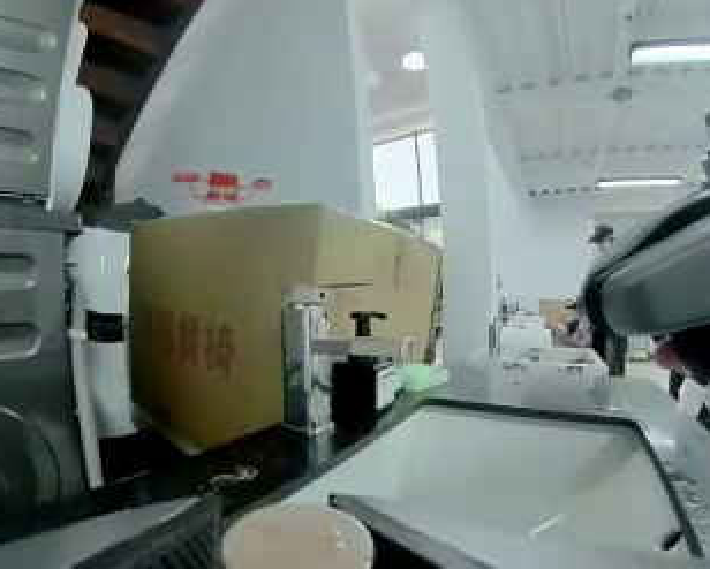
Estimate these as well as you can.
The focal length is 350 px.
Q: Find the distance between pixel (505, 378) and the camera.
A: 699 mm
Q: Estimate how far from the lens pixel (372, 173) is.
A: 1119 mm
Q: How far into the scene is pixel (469, 420), counting from the camera?
A: 504 mm
Q: Please give distance of pixel (231, 54) from pixel (314, 40).
A: 463 mm
Q: Need the closer of pixel (314, 40) and pixel (102, 372) to the camera.
A: pixel (102, 372)
Q: What's the range from the camera to pixel (231, 54)?
A: 1352 mm
Q: Tell me the distance from the viewpoint to pixel (201, 19).
A: 1444 mm
